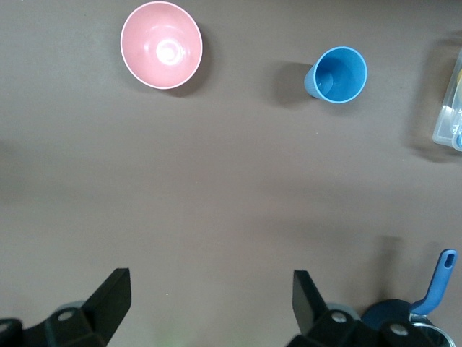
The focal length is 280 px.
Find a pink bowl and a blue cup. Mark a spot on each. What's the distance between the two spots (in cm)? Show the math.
Pink bowl: pixel (161, 39), depth ≈ 49.5 cm
Blue cup: pixel (336, 79), depth ≈ 51.7 cm
Gap in the image plane ≈ 32.6 cm
Depth gap = 51.7 - 49.5 = 2.2 cm
Distance = √(gap in the image plane² + depth gap²) = √(32.6² + 2.2²) = 32.7 cm
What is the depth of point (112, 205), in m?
0.578
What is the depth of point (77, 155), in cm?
55.3
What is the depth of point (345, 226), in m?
0.597
